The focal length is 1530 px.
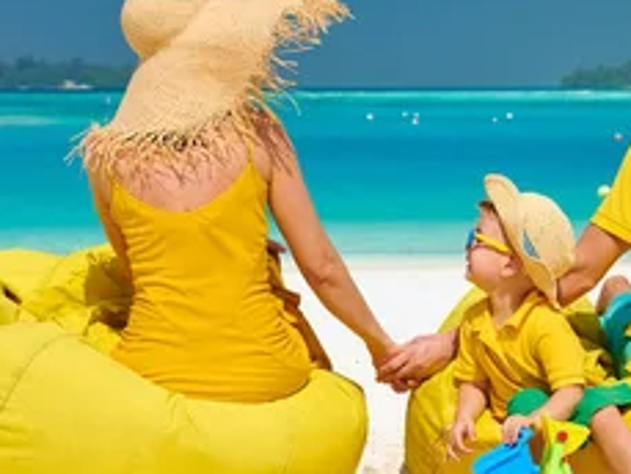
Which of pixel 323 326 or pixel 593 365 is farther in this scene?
pixel 323 326

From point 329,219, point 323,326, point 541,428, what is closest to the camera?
point 541,428

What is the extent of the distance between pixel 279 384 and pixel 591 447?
2.78 ft

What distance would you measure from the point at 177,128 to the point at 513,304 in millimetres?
1019

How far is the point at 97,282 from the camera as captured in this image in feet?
15.3

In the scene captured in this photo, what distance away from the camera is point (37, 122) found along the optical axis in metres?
64.9

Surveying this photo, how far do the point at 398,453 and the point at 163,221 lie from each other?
163 cm

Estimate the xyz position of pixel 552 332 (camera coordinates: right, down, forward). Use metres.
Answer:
(0.62, 0.25, 4.02)

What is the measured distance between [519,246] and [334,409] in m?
0.69

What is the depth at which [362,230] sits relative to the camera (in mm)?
17721

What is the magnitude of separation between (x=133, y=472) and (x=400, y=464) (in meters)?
1.39

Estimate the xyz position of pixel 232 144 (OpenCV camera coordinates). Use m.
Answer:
(-0.22, -0.24, 4.05)

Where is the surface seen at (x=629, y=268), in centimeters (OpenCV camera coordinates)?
(267, 27, 1291)

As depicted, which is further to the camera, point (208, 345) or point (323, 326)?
point (323, 326)

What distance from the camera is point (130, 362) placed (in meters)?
4.14

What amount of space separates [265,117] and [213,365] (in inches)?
26.8

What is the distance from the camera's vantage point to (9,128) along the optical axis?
56087mm

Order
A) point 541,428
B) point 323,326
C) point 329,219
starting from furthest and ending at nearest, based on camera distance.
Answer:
1. point 329,219
2. point 323,326
3. point 541,428

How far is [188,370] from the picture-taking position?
4.10 metres

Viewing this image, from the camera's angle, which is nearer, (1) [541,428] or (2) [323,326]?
(1) [541,428]

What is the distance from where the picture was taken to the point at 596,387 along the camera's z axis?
4.11 metres

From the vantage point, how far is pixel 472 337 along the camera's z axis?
4.23 metres

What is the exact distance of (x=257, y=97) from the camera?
13.7 feet
